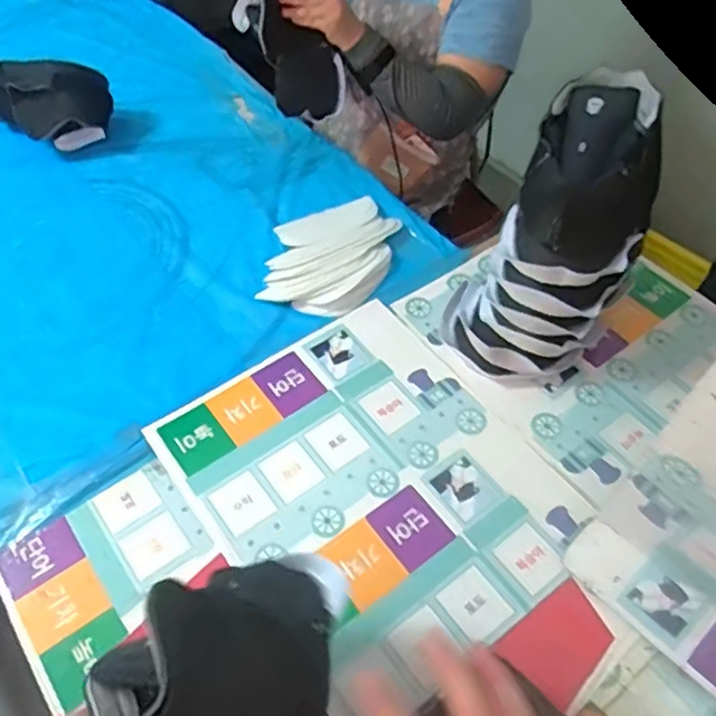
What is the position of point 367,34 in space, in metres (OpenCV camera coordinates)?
(0.016, -0.558, 1.169)

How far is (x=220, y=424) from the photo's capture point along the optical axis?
2.952ft

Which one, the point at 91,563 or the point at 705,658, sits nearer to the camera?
the point at 705,658

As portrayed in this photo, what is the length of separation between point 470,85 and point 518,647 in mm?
968

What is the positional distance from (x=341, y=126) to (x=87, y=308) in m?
0.683

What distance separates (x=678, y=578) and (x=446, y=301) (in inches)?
19.13

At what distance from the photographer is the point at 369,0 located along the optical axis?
1326mm

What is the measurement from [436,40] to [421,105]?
126 millimetres

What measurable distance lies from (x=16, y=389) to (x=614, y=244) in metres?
0.812

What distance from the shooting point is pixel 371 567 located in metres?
0.783

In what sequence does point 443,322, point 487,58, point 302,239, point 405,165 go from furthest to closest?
1. point 405,165
2. point 487,58
3. point 302,239
4. point 443,322

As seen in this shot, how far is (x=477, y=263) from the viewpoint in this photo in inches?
42.21

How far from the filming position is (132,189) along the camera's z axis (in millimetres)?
1200

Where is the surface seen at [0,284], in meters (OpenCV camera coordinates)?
(-0.557, -0.114, 1.058)

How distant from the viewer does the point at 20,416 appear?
0.909 metres

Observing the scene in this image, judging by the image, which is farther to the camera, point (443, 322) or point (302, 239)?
point (302, 239)

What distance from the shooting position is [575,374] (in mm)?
941

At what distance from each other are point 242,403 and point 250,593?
1.381 feet

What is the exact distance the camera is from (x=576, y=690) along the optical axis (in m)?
0.706

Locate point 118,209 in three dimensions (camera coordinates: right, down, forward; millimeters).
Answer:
(-412, -255, 1166)

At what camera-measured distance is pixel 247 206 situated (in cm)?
118.2

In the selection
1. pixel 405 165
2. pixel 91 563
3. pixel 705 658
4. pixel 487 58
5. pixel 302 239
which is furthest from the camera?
pixel 405 165
